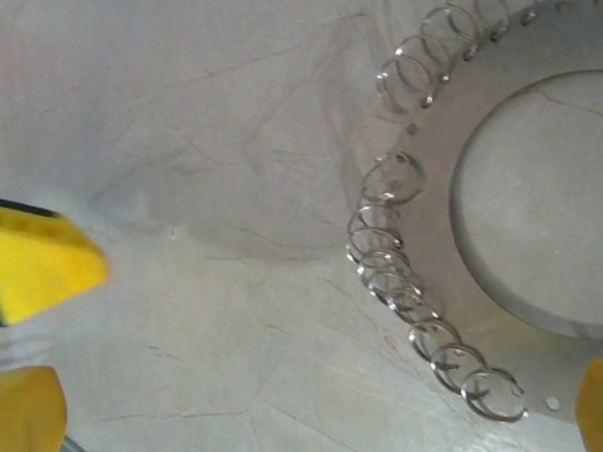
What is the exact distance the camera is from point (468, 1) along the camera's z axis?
189 mm

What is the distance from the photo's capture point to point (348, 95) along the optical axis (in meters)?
0.22

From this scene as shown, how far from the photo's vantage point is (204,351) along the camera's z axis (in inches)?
11.20

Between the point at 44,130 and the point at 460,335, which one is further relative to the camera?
the point at 44,130

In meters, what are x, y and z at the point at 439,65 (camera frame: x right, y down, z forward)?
(0.054, -0.063, 0.197)

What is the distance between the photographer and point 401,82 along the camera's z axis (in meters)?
0.21

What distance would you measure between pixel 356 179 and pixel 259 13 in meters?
0.10

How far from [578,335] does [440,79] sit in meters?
0.10

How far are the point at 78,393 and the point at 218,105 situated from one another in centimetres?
23.1

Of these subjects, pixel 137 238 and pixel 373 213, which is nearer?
pixel 373 213

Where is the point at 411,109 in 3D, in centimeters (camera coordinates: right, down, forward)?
(4.4, -4.7, 20.5)

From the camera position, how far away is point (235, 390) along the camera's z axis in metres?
0.27

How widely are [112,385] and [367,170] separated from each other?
0.756 feet

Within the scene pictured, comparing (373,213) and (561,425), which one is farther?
(373,213)

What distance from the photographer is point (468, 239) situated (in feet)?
0.63

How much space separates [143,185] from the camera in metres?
0.32

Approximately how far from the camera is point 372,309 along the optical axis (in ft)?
0.72
